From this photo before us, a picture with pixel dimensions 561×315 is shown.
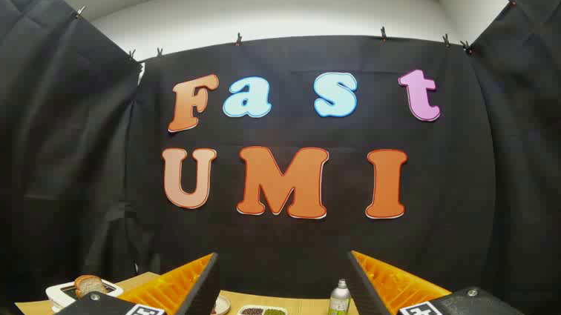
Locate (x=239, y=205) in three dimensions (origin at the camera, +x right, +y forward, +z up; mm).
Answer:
(-175, 1007, -235)

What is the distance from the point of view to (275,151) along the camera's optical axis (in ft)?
3.465

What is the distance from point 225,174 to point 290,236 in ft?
1.387

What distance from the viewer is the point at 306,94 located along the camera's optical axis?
1137 mm

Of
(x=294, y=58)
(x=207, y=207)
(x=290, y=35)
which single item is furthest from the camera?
(x=290, y=35)

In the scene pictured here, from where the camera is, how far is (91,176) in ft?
3.305

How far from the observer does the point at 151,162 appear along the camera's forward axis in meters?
1.201

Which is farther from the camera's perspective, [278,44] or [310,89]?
[278,44]

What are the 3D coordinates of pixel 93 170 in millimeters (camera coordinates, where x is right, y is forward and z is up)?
(-1006, 1022, -83)

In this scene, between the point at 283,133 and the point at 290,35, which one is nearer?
the point at 283,133

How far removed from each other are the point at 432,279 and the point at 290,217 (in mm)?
714

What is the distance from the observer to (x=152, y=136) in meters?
1.249

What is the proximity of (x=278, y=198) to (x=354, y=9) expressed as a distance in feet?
6.015

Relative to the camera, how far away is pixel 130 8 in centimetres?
205.7

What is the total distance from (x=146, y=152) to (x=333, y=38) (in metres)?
1.326

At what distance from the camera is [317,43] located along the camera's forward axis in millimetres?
1266

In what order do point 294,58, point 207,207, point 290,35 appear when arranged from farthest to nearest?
point 290,35
point 294,58
point 207,207

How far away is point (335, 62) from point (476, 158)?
92.8cm

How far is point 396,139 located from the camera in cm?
99.4

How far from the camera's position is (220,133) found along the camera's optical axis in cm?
114.7

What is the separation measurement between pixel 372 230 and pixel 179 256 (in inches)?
35.68

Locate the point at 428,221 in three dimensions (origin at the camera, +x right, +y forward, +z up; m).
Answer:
(0.620, 0.855, -0.313)

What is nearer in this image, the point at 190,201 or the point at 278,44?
the point at 190,201
